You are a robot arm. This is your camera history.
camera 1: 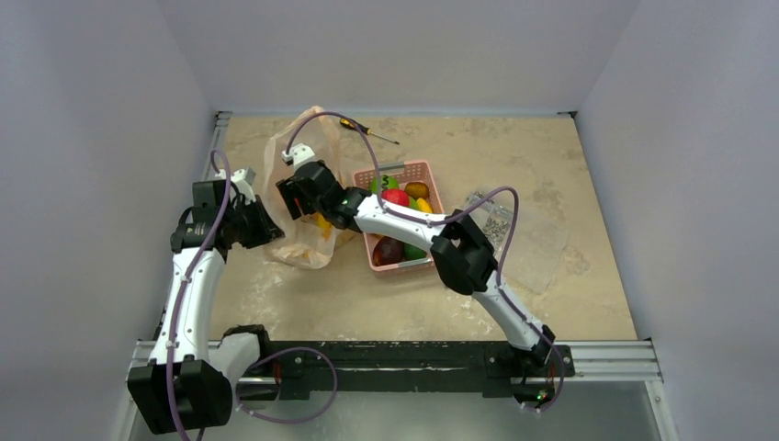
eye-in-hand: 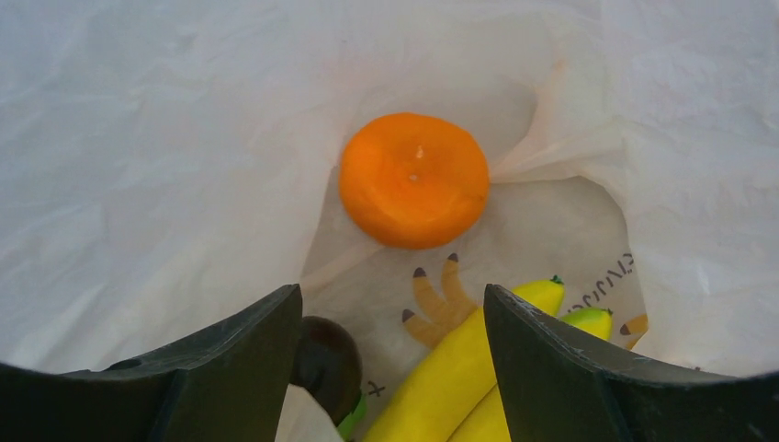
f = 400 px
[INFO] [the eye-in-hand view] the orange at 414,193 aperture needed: 9.6 centimetres
